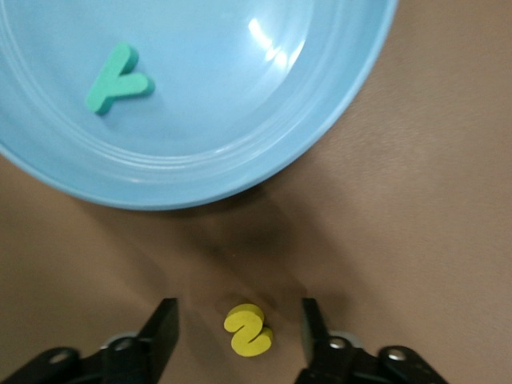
> Where does the blue plate at column 241, row 171 sit laterally compared with the fingertips?
Right 3 millimeters
